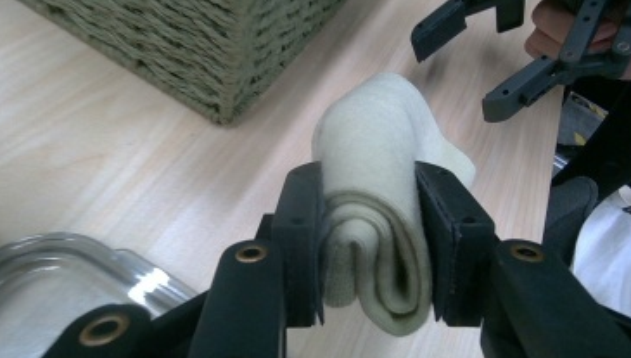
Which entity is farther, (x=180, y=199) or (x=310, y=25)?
(x=310, y=25)

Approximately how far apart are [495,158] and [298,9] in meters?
0.17

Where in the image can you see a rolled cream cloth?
(372, 248)

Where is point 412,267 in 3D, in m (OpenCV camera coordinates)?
(0.021, 0.019, 0.082)

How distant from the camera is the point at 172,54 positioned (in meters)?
0.18

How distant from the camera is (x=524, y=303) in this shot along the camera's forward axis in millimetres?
54

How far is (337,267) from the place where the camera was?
86 mm

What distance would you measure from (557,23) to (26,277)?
311mm

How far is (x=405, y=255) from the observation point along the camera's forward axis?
0.08 m

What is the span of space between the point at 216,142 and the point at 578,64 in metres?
0.20

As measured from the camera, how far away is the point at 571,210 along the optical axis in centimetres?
31.7

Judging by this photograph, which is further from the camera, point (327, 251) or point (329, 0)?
point (329, 0)

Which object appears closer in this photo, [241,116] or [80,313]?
[80,313]

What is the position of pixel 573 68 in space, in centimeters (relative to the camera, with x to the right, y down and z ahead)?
(13.7, -5.9, 19.1)

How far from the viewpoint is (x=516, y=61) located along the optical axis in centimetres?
32.3

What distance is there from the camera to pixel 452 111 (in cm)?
26.8

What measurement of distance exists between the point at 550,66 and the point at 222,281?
21.1cm

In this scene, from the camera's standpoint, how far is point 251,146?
0.686 feet
